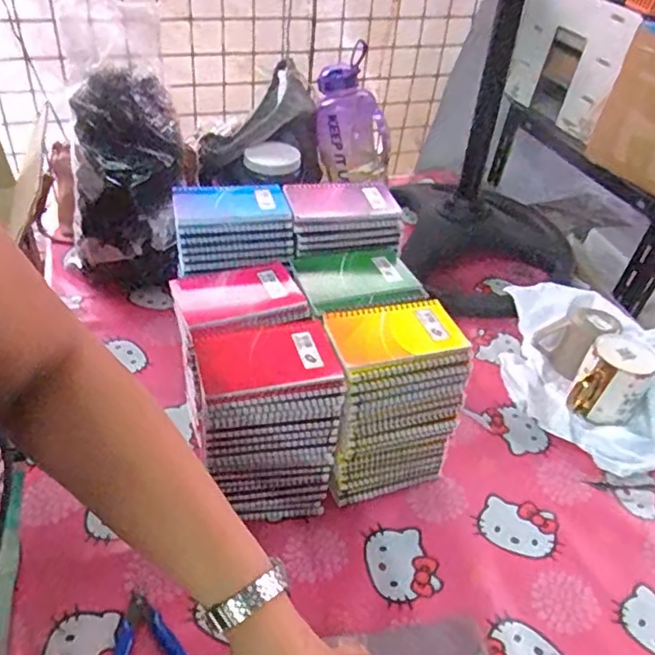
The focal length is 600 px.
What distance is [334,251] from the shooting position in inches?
28.31

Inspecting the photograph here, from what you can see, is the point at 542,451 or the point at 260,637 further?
the point at 542,451

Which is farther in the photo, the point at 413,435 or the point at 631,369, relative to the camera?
the point at 631,369

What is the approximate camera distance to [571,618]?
604mm

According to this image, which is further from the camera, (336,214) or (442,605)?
(336,214)

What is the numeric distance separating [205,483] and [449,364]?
0.30 meters

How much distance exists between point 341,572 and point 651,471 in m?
0.40

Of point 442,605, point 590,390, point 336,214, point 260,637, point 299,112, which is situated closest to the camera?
point 260,637

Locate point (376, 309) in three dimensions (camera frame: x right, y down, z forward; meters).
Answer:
(0.052, -0.019, 0.650)

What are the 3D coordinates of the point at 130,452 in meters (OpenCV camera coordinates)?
(-0.124, 0.079, 0.372)

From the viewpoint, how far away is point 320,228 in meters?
0.70

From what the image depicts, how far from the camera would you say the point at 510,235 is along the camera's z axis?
107.0 cm

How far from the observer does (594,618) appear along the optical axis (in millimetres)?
608

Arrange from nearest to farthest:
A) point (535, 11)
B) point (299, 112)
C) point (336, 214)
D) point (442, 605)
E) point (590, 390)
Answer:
1. point (442, 605)
2. point (336, 214)
3. point (590, 390)
4. point (299, 112)
5. point (535, 11)

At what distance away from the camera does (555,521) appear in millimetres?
685

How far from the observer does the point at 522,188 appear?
5.056 ft

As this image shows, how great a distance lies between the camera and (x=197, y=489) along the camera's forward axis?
39.1 cm

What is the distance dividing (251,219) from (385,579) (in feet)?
1.39

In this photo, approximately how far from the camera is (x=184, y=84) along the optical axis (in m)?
1.06

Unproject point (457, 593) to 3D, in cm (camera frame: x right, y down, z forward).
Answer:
(13.1, 26.8, 61.2)

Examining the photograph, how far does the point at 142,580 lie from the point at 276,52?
913 mm

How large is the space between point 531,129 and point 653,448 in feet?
2.29

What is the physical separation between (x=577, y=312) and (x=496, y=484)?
328 millimetres
